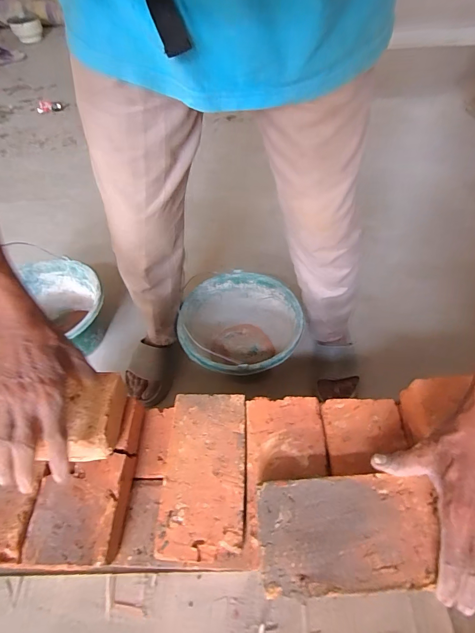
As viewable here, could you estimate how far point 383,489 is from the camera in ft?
1.127

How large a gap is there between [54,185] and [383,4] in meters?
1.503

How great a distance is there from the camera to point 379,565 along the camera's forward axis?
311 millimetres

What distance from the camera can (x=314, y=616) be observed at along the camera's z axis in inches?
22.64

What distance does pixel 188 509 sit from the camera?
0.391 m

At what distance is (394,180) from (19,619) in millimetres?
1711

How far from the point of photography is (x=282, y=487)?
0.349 metres

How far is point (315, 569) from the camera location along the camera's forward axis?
0.313 m

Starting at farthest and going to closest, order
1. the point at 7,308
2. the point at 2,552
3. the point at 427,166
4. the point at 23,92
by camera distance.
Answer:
the point at 23,92
the point at 427,166
the point at 2,552
the point at 7,308

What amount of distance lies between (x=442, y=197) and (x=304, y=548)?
144.4 cm

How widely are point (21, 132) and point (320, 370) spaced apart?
1.730 m

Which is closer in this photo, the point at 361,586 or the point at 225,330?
the point at 361,586

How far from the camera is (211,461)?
0.419 metres

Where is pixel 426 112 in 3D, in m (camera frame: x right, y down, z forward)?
(0.834, -0.903, 1.486)

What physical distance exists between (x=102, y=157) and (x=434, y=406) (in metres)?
0.505

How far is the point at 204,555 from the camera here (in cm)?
36.9

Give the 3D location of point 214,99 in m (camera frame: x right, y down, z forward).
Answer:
(-0.026, -0.243, 0.376)

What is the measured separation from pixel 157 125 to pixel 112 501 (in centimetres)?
45.6

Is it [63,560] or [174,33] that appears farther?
[63,560]

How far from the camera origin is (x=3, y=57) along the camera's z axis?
2053 mm

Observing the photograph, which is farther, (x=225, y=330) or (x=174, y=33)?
(x=225, y=330)

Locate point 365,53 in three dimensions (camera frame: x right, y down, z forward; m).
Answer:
(0.137, -0.283, 0.361)

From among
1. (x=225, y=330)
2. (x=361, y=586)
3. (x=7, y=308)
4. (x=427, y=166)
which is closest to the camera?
(x=361, y=586)
